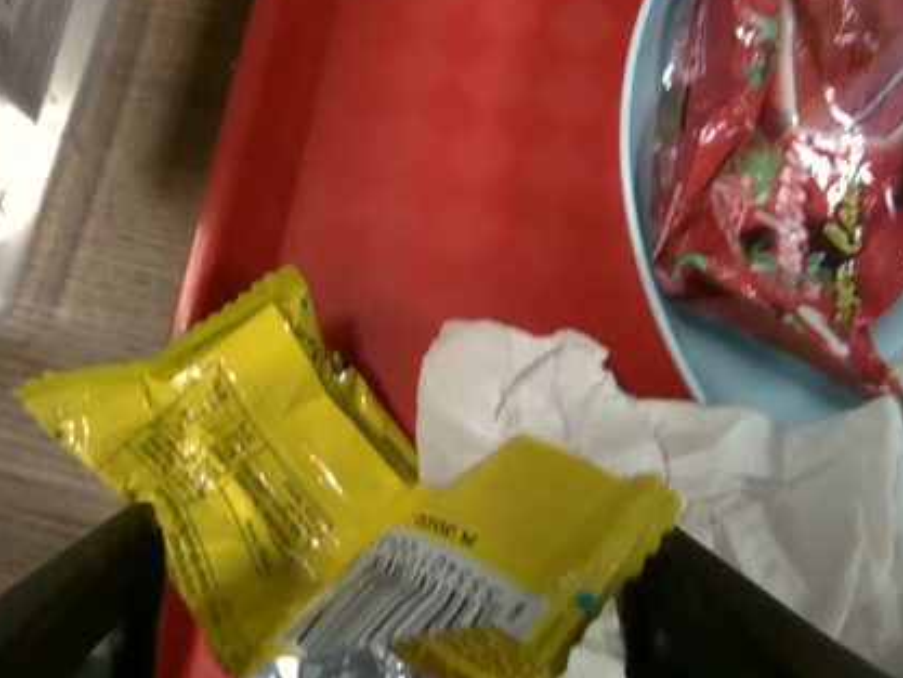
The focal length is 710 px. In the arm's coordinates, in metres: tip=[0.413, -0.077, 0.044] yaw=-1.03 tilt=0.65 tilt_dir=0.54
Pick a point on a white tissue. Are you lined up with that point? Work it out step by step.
White tissue: pixel (800, 510)
Spot straight below the gripper: (388, 540)
Gap right in the image ≈ 0.066 m
Gap up in the image ≈ 0.003 m
Image right, in the arm's axes = (cos(yaw), sin(yaw)) = (cos(-1.03), sin(-1.03)) = (0.515, -0.857)
Image up, in the arm's axes = (-sin(yaw), cos(yaw)) = (0.857, 0.515)
Move = gap right * image right + gap up * image up = 0.066 * (0.515, -0.857) + 0.003 * (0.857, 0.515) = (0.037, -0.055) m
New position = tip + move = (0.413, -0.077) + (0.037, -0.055) = (0.450, -0.132) m
Length of the move = sqrt(0.037^2 + (-0.055)^2) = 0.066 m
Lined up (within 0.02 m)? 0.066 >= 0.02, so no
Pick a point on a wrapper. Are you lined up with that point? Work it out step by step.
Wrapper: pixel (815, 152)
Spot straight below the gripper: (388, 540)
Gap right in the image ≈ 0.086 m
Gap up in the image ≈ 0.072 m
Image right, in the arm's axes = (cos(yaw), sin(yaw)) = (cos(-1.03), sin(-1.03)) = (0.515, -0.857)
Image up, in the arm's axes = (-sin(yaw), cos(yaw)) = (0.857, 0.515)
Move = gap right * image right + gap up * image up = 0.086 * (0.515, -0.857) + 0.072 * (0.857, 0.515) = (0.106, -0.037) m
New position = tip + move = (0.413, -0.077) + (0.106, -0.037) = (0.519, -0.114) m
Length of the move = sqrt(0.106^2 + (-0.037)^2) = 0.112 m
Lined up (within 0.02 m)? 0.112 >= 0.02, so no
